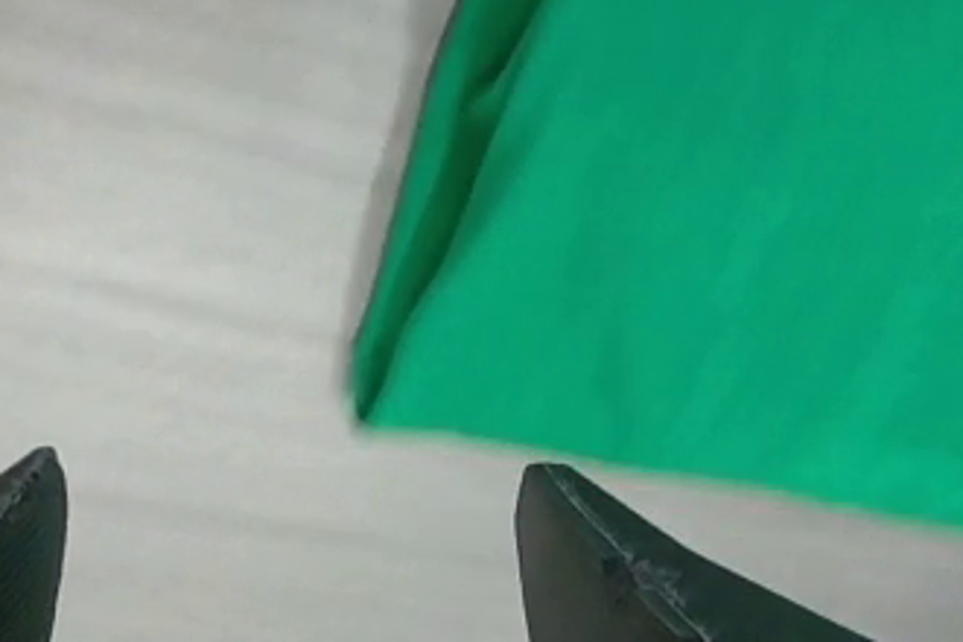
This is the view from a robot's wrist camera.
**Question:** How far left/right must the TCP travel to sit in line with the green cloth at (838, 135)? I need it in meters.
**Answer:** Probably 0.140 m right.

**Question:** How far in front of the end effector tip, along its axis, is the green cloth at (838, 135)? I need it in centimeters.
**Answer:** 15.0 cm.

